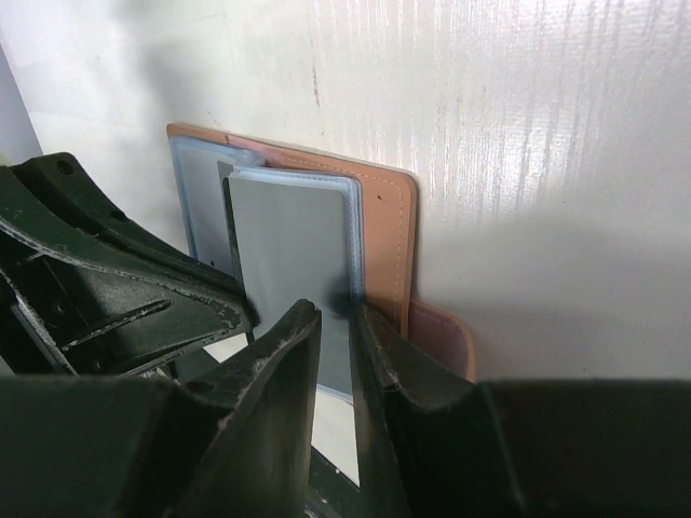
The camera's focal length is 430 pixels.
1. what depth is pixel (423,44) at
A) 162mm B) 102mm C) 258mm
B
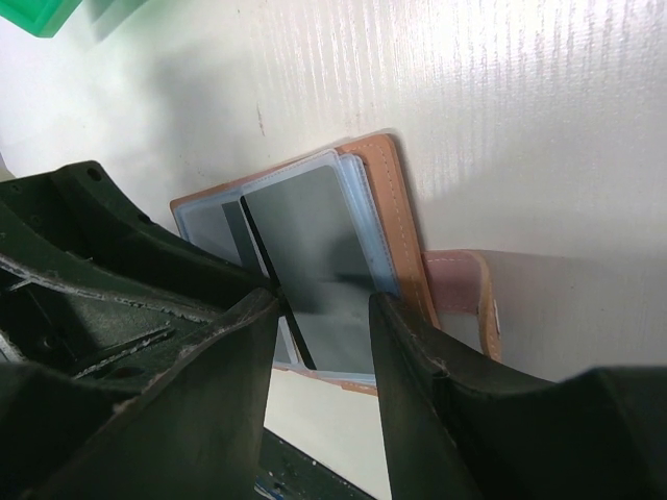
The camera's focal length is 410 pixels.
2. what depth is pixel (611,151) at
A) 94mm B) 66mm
A
